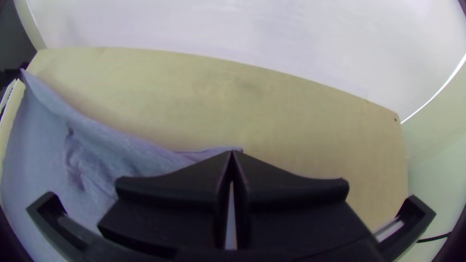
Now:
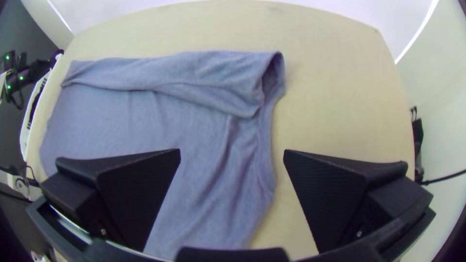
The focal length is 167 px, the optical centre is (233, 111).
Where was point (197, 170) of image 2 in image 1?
out of view
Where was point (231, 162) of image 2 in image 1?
out of view
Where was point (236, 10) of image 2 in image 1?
[180, 83]
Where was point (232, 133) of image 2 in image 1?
out of view
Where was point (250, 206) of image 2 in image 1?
out of view
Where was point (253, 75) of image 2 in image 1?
out of view
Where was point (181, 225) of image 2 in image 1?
out of view
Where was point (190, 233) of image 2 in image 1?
out of view
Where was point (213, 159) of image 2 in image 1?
out of view
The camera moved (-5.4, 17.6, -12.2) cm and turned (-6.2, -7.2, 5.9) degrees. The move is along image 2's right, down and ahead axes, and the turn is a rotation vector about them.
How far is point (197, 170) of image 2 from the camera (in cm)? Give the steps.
In image 1: out of view, so can't triangulate
Depth by eye ≈ 20.5 cm
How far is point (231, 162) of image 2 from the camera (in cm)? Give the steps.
In image 1: out of view, so can't triangulate
Depth by eye ≈ 20.6 cm
